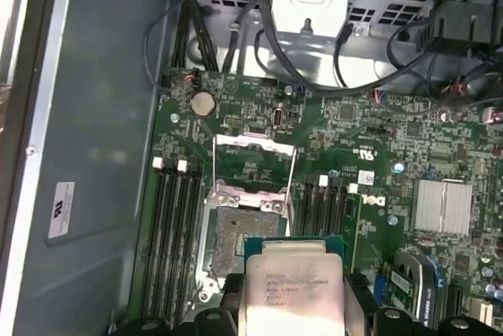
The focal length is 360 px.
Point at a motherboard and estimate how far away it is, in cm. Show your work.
Pixel: (256, 157)
Endpoints: (144, 193), (502, 231)
Apparent size = √((502 - 144)² + (231 - 193)²) = 360 px
Real size ≈ 30.2 cm
Depth = focal length × real size / apparent size = 360 × 30.2 / 360 = 30.2 cm
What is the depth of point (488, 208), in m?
0.295
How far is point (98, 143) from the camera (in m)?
0.221
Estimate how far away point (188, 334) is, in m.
0.106
